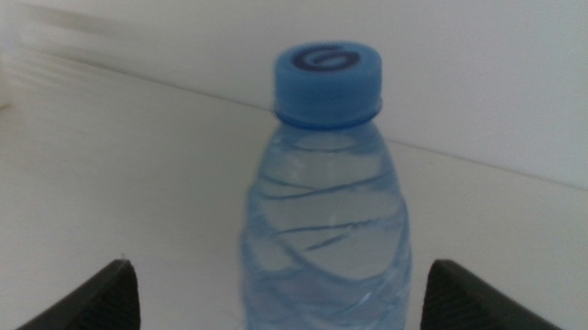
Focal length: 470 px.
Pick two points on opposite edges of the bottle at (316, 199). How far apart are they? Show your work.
Real span ≈ 11.1 cm
Edges: (247, 199), (403, 199)
Span in the image = 403 - 247 = 156 px
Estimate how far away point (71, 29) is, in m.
0.57
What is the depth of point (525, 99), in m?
0.32
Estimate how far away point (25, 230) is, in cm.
33.2
